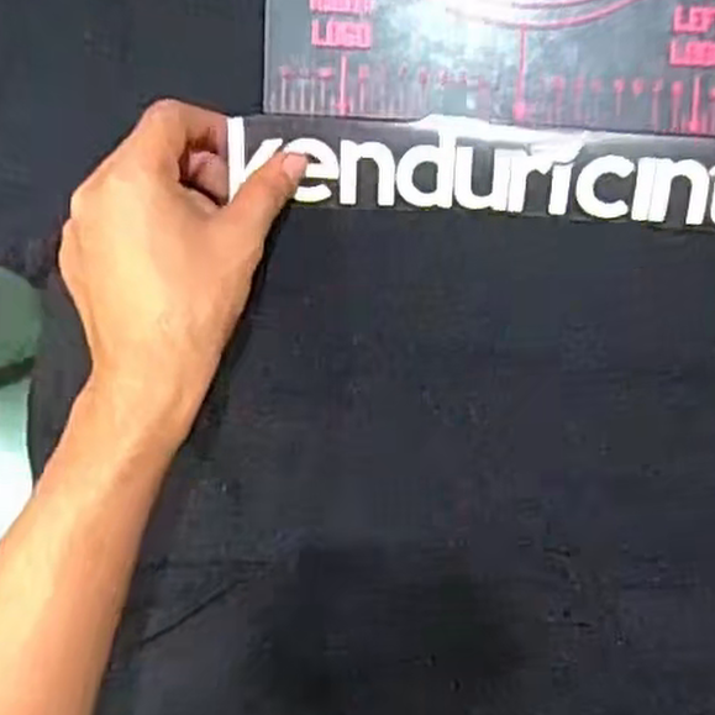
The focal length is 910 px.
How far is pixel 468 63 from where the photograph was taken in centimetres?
45.5

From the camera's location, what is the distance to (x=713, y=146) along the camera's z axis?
44.2cm

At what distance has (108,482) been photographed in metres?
0.377

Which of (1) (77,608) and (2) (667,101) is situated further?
(2) (667,101)

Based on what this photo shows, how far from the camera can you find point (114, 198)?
39.6 cm

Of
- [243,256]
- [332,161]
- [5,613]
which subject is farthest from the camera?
[332,161]

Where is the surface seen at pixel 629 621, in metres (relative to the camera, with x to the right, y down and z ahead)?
(0.148, 0.144, 0.490)

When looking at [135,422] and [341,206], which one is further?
[341,206]

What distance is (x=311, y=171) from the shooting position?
46.3 cm

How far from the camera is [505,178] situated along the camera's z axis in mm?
456

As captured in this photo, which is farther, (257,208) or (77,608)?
(257,208)

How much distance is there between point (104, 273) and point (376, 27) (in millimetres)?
184

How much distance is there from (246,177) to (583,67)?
0.589 ft

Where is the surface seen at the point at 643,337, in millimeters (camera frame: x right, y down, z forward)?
(154, -11, 479)

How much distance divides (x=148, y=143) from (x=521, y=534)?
284mm

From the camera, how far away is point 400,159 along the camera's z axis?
458mm

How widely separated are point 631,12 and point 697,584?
0.992 feet

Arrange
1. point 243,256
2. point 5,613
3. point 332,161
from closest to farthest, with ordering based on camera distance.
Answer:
point 5,613 → point 243,256 → point 332,161

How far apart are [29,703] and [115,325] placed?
151mm

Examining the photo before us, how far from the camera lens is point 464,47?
45.4cm

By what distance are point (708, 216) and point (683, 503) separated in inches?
6.07

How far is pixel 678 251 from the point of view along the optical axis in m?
0.465

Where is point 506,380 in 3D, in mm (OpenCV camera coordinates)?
(82, 13, 497)
